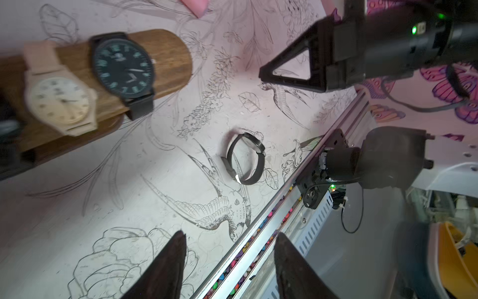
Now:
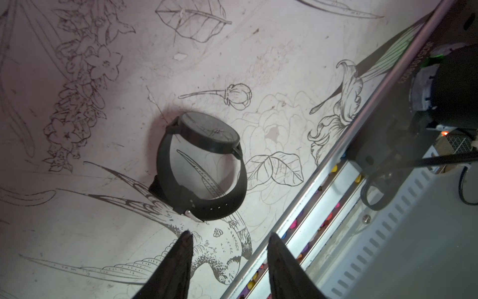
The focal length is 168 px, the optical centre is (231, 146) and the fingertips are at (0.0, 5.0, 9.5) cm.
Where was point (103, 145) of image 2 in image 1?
[203, 134]
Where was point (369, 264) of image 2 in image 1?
[305, 255]
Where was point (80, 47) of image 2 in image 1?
[210, 95]
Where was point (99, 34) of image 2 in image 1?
[218, 94]
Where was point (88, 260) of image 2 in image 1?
[171, 192]
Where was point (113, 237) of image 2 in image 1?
[188, 183]
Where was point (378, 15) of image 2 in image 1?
[307, 128]
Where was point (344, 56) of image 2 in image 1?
[296, 138]
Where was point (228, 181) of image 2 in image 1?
[247, 174]
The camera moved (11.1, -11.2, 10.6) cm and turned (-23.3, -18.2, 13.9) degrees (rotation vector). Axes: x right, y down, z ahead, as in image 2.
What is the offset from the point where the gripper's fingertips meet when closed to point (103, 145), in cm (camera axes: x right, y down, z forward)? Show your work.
Match in image 1: (203, 134)
Lens distortion: small
Corrected for the turn = (203, 134) rotated by (23.3, 18.2, -13.9) degrees = (246, 61)
Parallax in x = 246 − 103 = 143 px
Pixels from centre = 246 − 231 = 15 px
Depth = (focal length × move right − pixels from centre × move ahead) ÷ parallax = (168 × 11.1 − 15 × 10.6) ÷ 143 = (1864.8 − 159) ÷ 143 = 1705.8 ÷ 143 = 11.9 cm
Right of the camera = (x − centre x) × depth ÷ focal length = (103 − 231) × 11.9 ÷ 168 = -9.1 cm
Down from the camera = (y − centre y) × depth ÷ focal length = (145 − 146) × 11.9 ÷ 168 = -0.1 cm
From the fingertips = (right, down, depth) − fingertips = (-9.1, -0.1, 11.9) − (0.0, 5.0, 9.5) = (-9.1, -5.1, 2.4) cm
Is that point where the fingertips would close? no
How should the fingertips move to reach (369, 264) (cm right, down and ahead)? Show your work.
Match in image 1: (305, 255)
Lens distortion: small
Corrected for the turn = (305, 255) rotated by (23.3, 18.2, -13.9) degrees = (382, 161)
Parallax in y = 161 − 264 = -103 px
Pixels from centre = 161 − 146 = 15 px
Depth = (focal length × move down − pixels from centre × move ahead) ÷ parallax = (168 × (-11.2) − 15 × 10.6) ÷ (-103) = (-1881.6 − 159) ÷ (-103) = -2040.6 ÷ (-103) = 19.8 cm
Right of the camera ≈ 16.5 cm
Down from the camera ≈ 13.0 cm
From the fingertips = (right, down, depth) − fingertips = (16.5, 13.0, 19.8) − (0.0, 5.0, 9.5) = (16.5, 8.0, 10.3) cm
Is that point where the fingertips would close? no
